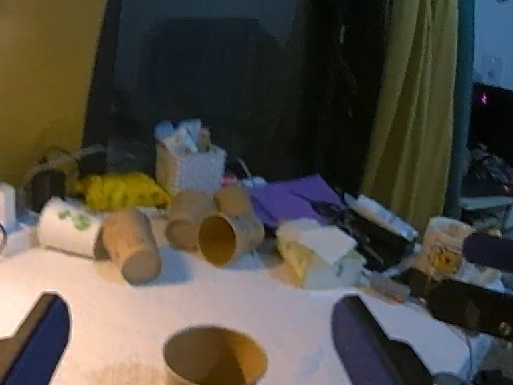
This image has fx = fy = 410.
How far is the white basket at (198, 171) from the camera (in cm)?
71.1
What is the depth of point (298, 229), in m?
0.56
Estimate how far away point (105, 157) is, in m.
0.71
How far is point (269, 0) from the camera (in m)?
1.00
